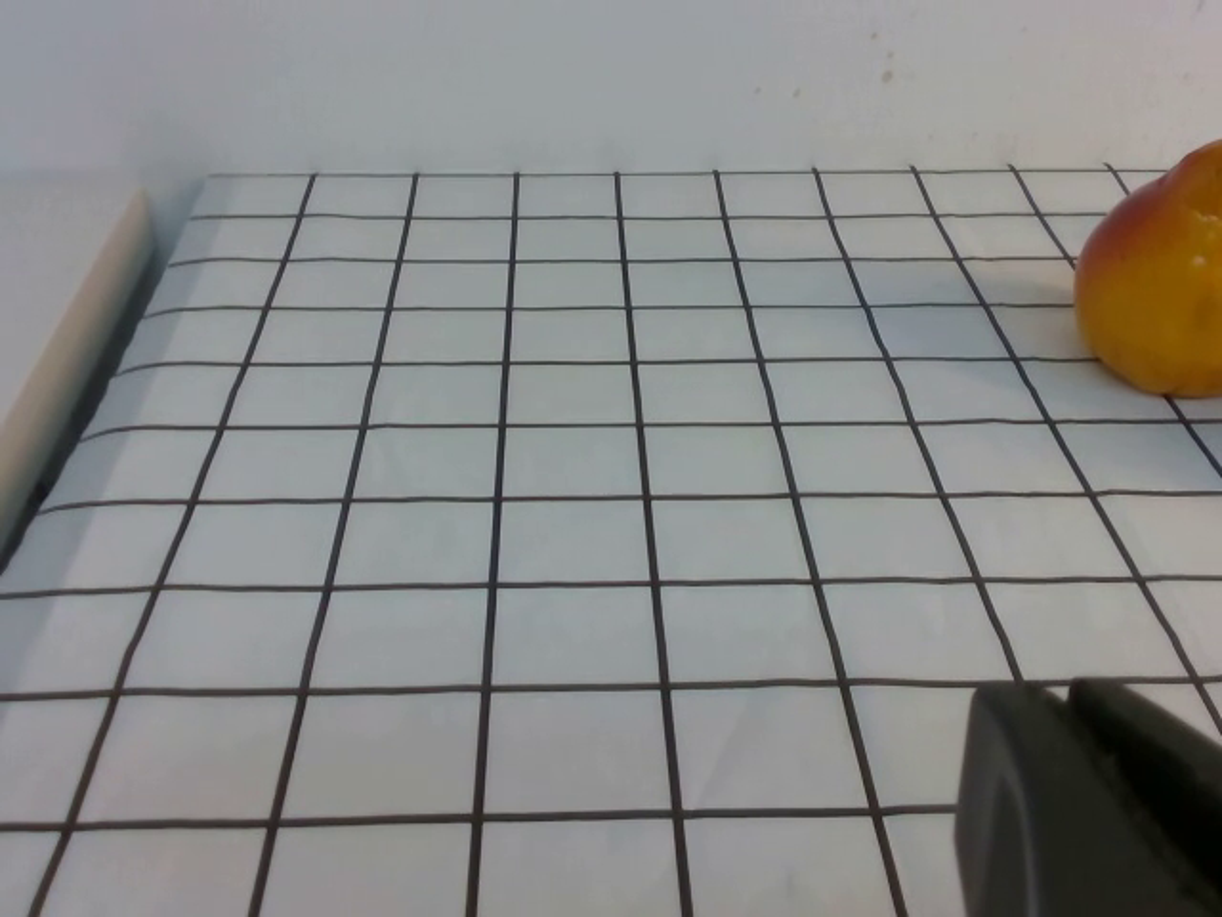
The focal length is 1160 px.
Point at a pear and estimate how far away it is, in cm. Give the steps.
Pixel: (1159, 287)
Opposite edges: (1147, 186), (1147, 390)
Size in the image = 390 − 186 = 204 px
Real size ≈ 7.1 cm
Depth = focal length × real size / size in the image = 1160 × 7.1 / 204 = 40.4 cm
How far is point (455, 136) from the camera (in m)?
0.541
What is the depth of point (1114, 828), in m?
0.086
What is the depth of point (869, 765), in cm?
29.4
